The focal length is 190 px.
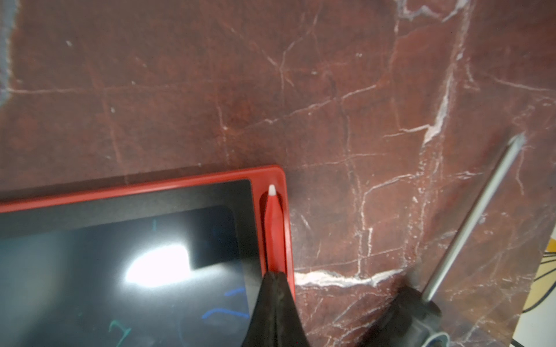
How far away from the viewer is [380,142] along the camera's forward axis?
0.094 m

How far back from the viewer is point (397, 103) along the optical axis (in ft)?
0.294

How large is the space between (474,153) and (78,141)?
0.602 feet

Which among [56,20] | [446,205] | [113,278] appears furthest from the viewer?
[446,205]

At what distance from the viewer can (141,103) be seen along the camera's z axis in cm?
7.1

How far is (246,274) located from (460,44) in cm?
14.0

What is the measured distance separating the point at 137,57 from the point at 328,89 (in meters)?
0.072

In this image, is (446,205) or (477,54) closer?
(477,54)

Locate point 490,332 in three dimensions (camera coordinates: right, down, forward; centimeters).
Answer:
(18.4, 12.7, 16.5)

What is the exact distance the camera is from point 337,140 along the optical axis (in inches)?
3.51

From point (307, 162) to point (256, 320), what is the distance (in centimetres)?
6.0

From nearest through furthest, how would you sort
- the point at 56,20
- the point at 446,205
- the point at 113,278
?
1. the point at 56,20
2. the point at 113,278
3. the point at 446,205

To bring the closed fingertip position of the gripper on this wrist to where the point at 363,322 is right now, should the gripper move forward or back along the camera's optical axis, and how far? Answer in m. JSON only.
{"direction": "forward", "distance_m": 0.035}

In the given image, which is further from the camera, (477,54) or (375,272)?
(375,272)

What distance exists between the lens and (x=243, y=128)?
8.0cm

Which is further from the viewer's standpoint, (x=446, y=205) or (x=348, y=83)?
(x=446, y=205)

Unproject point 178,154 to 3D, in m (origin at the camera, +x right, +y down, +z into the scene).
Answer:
(-0.038, -0.006, 0.078)

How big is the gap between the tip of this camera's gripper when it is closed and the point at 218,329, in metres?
0.042

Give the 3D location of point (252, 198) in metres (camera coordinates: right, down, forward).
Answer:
(-0.009, 0.011, 0.085)

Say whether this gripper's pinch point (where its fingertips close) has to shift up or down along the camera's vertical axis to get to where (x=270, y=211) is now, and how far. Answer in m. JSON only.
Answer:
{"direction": "up", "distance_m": 0.034}

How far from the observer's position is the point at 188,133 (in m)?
0.077

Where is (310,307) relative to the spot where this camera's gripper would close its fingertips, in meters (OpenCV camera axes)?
(0.022, 0.026, 0.022)

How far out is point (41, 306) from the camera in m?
0.083

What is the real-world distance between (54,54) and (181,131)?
0.140 ft

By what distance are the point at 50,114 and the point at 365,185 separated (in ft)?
0.426

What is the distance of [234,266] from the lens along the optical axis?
0.309ft

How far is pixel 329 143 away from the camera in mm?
89
